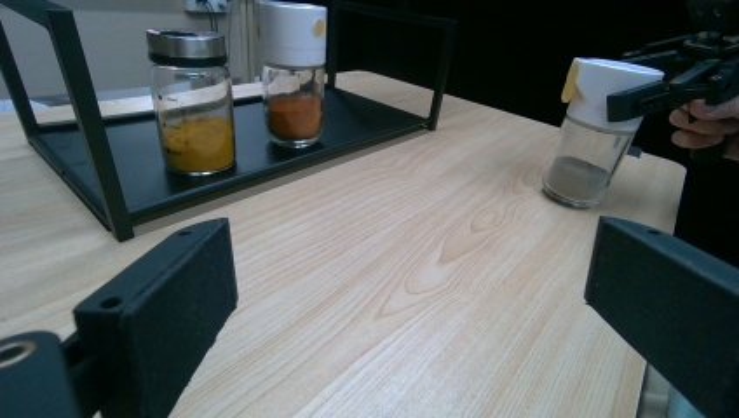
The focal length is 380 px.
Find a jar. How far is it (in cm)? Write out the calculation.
Location: (598, 131)
Edges: (565, 116), (630, 146)
Size in pixels = √((630 − 565)² + (146 − 116)²) = 72 px
Real size ≈ 6.5 cm
Depth = focal length × real size ÷ size in pixels = 380 × 6.5 ÷ 72 = 34.3 cm
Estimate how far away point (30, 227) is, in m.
0.258
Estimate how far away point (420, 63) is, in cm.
109.4
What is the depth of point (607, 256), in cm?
8.4
